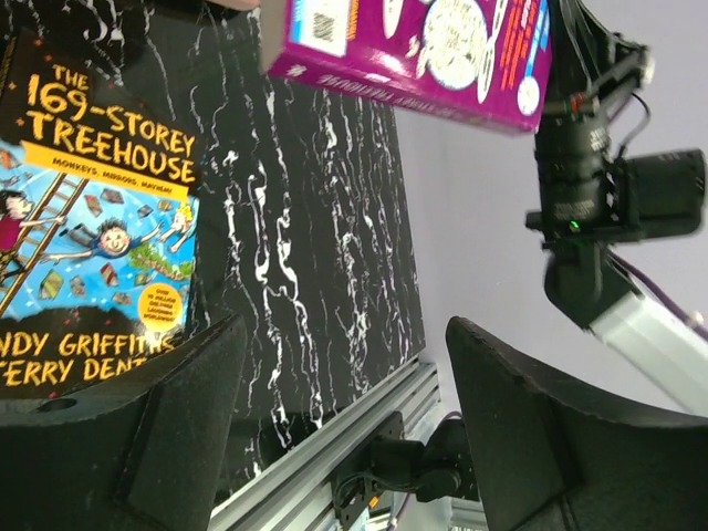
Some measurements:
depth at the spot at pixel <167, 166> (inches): 12.0
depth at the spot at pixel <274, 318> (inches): 16.8
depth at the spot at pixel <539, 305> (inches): 29.1
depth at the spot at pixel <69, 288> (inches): 9.5
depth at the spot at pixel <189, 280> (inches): 12.2
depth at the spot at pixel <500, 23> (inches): 10.5
